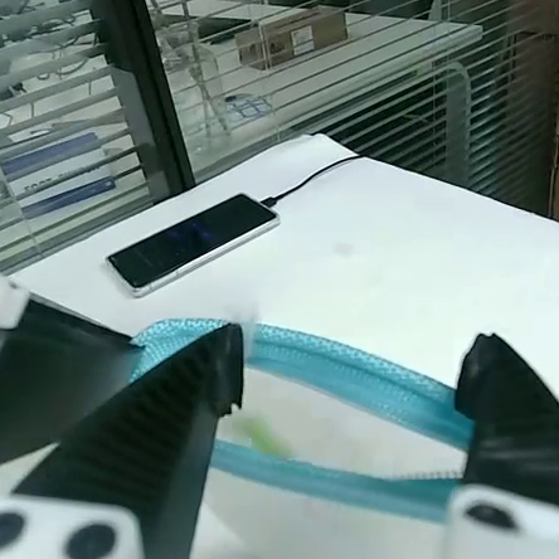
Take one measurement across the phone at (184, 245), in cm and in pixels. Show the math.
Physical size ≈ 17.3 cm
Edge pixels: (121, 278), (266, 205)
Apparent size = √((266 − 121)² + (278 − 205)²) = 162 px
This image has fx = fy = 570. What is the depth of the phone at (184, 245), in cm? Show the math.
Distance = focal length × physical size ÷ apparent size = 570 × 17.3 ÷ 162 = 60.9 cm
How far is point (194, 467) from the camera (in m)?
0.101
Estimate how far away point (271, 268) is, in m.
0.539
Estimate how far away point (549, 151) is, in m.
1.158
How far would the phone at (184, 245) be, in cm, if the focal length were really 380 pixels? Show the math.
Distance = focal length × physical size ÷ apparent size = 380 × 17.3 ÷ 162 = 40.6 cm
